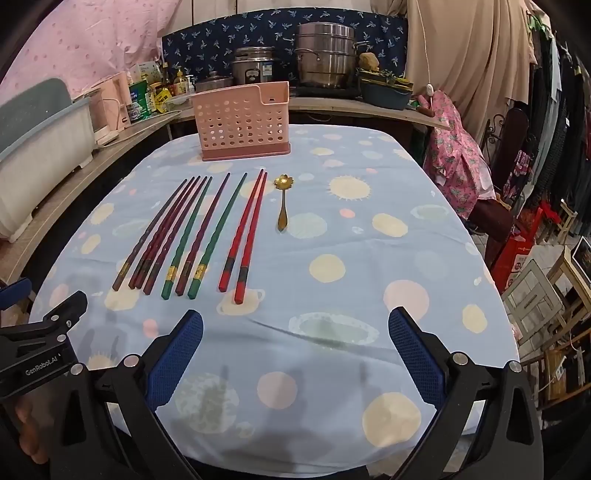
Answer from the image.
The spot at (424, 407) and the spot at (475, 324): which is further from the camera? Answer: spot at (475, 324)
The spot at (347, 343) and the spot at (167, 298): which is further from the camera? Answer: spot at (167, 298)
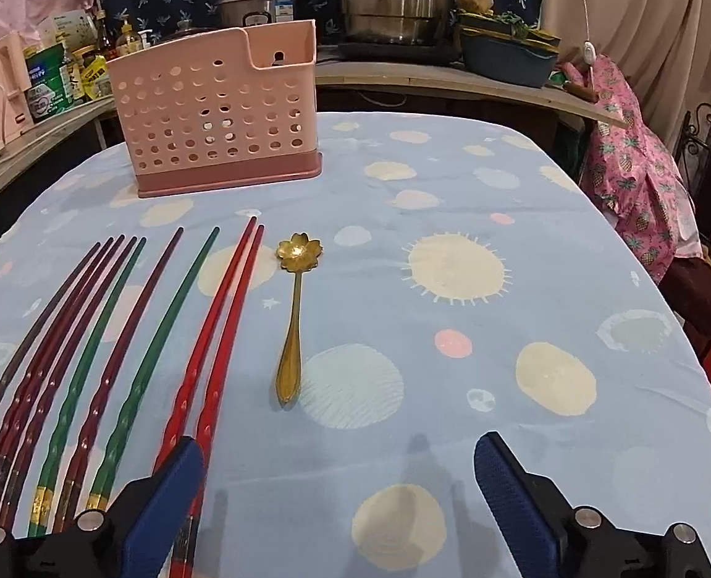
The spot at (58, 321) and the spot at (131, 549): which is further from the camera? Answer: spot at (58, 321)
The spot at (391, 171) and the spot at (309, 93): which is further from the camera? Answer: spot at (391, 171)
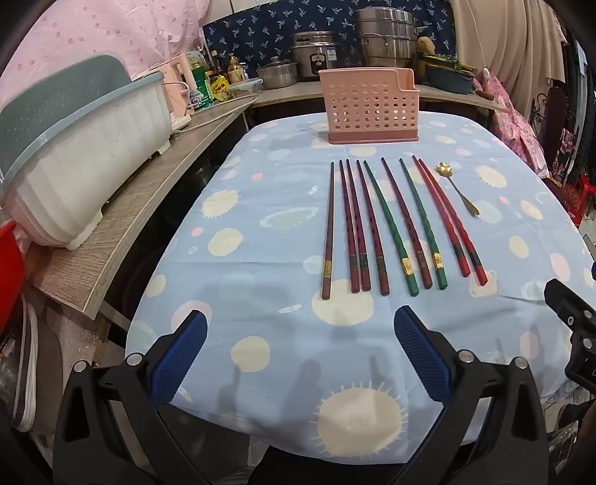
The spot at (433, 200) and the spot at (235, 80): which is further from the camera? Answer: spot at (235, 80)
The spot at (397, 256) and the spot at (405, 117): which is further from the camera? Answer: spot at (405, 117)
